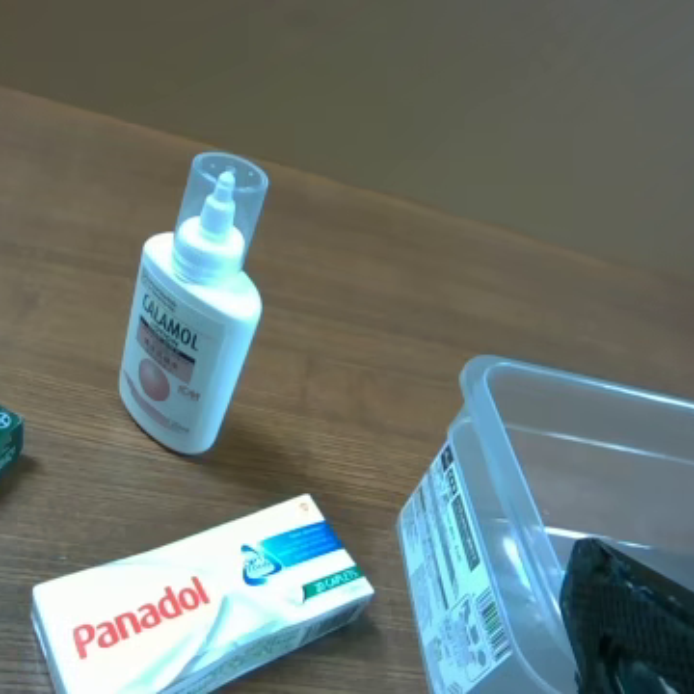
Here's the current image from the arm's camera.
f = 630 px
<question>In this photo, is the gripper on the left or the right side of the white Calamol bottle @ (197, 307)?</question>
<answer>Right</answer>
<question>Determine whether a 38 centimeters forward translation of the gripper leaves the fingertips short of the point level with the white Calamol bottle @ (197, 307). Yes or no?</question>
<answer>No</answer>
